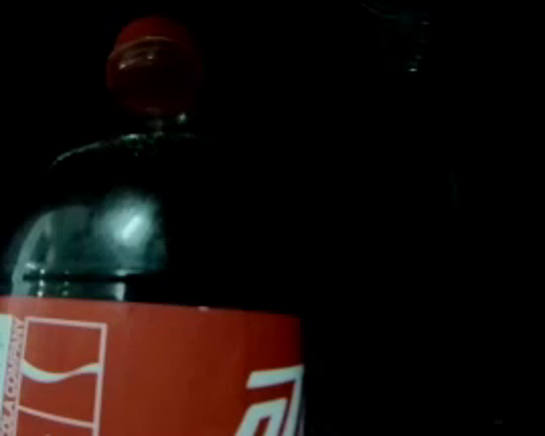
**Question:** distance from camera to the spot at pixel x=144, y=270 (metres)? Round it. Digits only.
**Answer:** 0.06

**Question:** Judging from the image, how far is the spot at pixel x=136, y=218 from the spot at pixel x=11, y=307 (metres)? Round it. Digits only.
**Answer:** 0.04

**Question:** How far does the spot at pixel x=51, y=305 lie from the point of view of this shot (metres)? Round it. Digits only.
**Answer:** 0.05

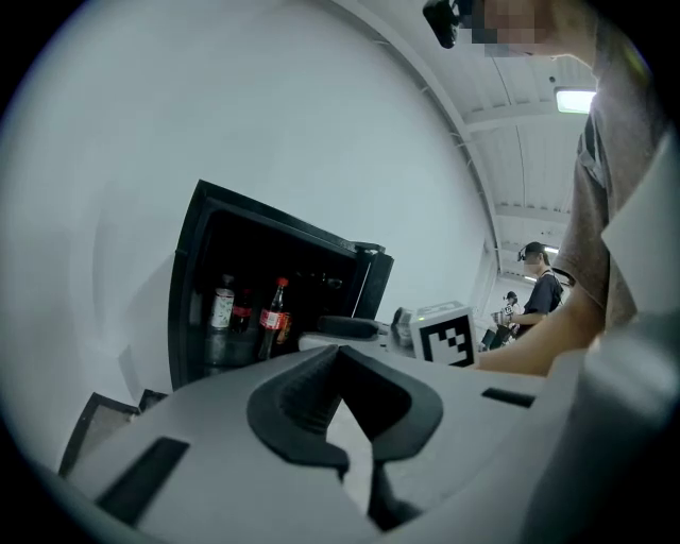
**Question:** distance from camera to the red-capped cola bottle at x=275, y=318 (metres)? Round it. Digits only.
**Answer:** 0.36

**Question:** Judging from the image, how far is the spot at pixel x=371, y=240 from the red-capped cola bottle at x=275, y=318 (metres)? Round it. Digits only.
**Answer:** 0.67

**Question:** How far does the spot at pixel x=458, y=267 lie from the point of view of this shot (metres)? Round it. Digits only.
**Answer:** 1.78

